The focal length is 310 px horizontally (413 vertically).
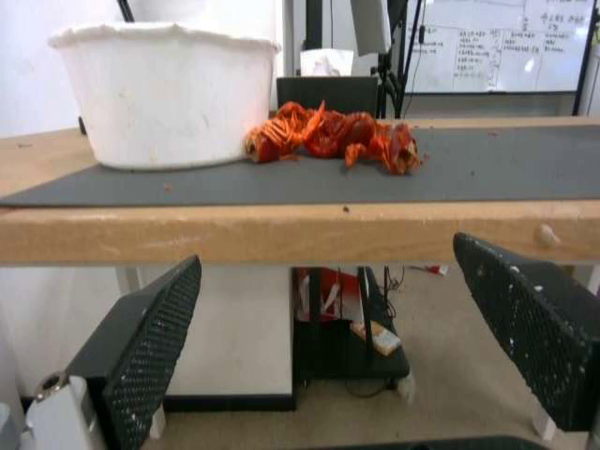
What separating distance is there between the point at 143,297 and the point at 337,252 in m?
0.113

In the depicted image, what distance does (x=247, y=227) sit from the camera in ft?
0.591

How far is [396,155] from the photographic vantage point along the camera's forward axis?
0.244 metres

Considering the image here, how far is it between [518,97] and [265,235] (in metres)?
3.470

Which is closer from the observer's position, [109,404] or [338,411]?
[109,404]

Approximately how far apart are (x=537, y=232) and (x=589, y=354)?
13.7 cm

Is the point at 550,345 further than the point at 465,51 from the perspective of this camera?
No

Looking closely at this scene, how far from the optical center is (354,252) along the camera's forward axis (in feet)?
0.589

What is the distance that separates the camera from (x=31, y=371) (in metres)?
1.047

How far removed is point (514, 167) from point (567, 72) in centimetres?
325.4

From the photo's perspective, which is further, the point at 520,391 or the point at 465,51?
the point at 465,51

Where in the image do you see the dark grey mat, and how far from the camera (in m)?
(437, 179), 0.240 m

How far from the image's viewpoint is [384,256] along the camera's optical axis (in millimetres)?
180

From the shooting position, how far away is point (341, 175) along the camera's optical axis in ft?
0.832

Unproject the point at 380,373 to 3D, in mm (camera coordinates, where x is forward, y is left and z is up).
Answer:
(1086, -304, -395)

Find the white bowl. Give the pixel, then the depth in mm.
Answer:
(165,94), 254 mm

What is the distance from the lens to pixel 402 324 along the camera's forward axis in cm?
143.0

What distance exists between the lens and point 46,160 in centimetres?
35.9

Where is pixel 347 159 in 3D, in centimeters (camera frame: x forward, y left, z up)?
(25.8, -4.4, 4.4)
